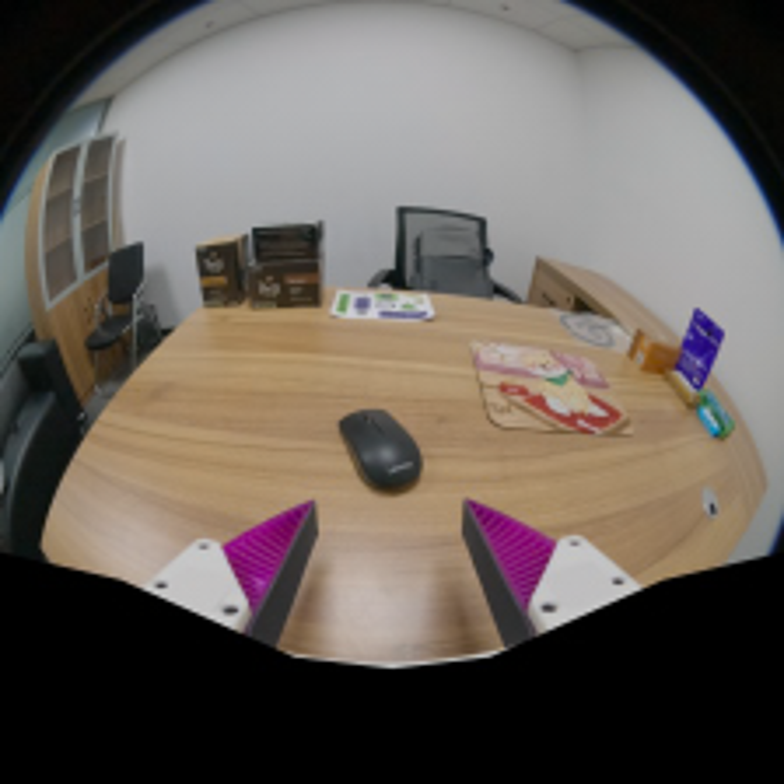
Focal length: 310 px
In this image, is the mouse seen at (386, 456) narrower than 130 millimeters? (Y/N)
Y
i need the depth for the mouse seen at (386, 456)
27 centimeters
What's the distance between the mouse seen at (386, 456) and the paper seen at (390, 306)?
40 centimeters
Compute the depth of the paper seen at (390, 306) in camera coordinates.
61 centimeters
